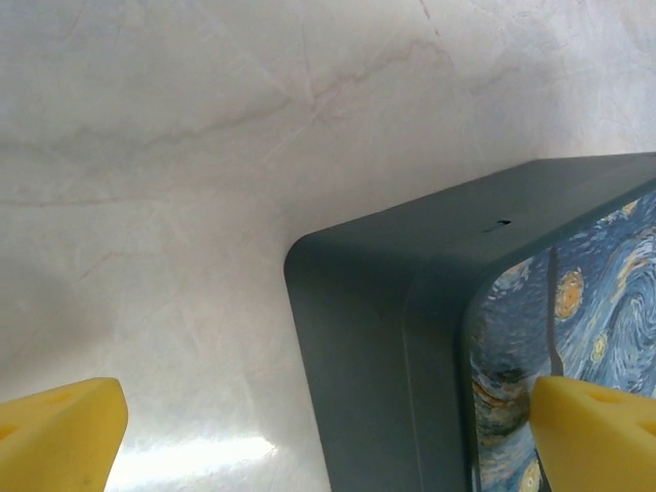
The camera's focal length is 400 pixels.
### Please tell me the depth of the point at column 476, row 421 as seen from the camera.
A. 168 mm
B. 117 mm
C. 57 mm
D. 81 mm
D

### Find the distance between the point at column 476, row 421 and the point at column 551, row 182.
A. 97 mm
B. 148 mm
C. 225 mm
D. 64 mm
A

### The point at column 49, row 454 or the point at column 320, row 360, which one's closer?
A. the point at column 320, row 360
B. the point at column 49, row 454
B

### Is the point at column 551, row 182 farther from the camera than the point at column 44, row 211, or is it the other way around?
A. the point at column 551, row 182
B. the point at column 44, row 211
A

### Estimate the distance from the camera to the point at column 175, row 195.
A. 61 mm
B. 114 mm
B

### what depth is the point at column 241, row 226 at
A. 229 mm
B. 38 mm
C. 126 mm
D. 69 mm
C

